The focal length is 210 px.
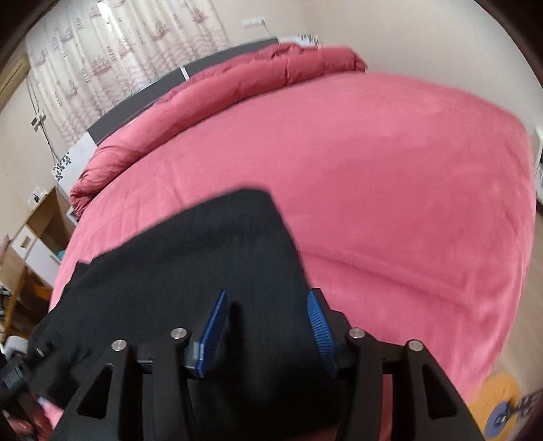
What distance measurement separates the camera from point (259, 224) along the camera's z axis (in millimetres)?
183

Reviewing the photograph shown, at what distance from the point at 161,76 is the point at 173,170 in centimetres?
164.5

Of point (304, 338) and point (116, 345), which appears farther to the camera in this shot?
point (304, 338)

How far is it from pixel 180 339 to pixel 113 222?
0.41 m

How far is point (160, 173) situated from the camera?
0.42 m

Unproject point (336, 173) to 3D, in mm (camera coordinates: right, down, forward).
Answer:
(79, -74, 230)

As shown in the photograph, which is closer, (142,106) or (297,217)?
(297,217)

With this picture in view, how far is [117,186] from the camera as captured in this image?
565mm

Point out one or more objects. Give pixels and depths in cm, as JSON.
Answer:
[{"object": "dark headboard", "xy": [136, 102], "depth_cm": 122.6}, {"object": "pants", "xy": [204, 265], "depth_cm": 16.8}, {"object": "rolled pink duvet", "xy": [210, 98], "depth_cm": 74.0}]

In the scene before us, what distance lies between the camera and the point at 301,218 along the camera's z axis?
204mm

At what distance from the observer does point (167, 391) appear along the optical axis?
4.6cm

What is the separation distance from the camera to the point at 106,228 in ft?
1.16

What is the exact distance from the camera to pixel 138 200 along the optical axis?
370mm

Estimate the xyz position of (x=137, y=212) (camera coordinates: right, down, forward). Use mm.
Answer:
(-238, -44, 327)

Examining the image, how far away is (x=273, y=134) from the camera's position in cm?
35.0

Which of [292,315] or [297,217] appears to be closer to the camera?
[292,315]

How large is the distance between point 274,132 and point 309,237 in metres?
0.26

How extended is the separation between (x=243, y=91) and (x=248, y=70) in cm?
11.6
